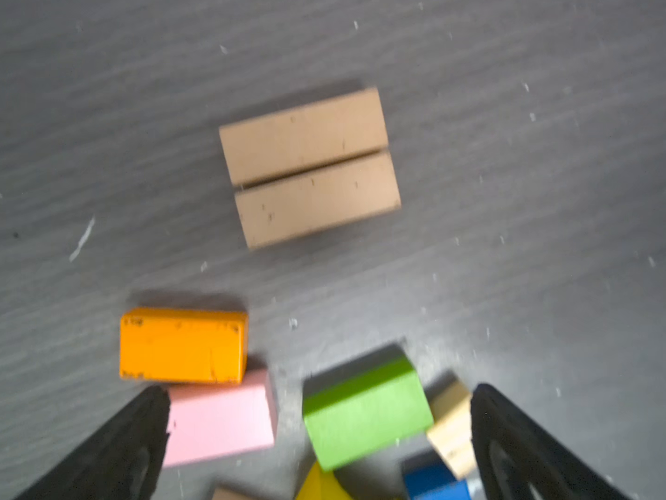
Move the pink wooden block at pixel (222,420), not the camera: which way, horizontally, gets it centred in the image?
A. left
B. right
B
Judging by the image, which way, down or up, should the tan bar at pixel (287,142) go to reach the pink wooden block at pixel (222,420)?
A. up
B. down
B
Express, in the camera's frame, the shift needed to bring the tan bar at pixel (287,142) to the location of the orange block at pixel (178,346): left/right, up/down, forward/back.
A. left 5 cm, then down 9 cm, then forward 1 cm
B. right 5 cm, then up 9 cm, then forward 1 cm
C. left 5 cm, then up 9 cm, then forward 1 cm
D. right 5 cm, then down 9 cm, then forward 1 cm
A
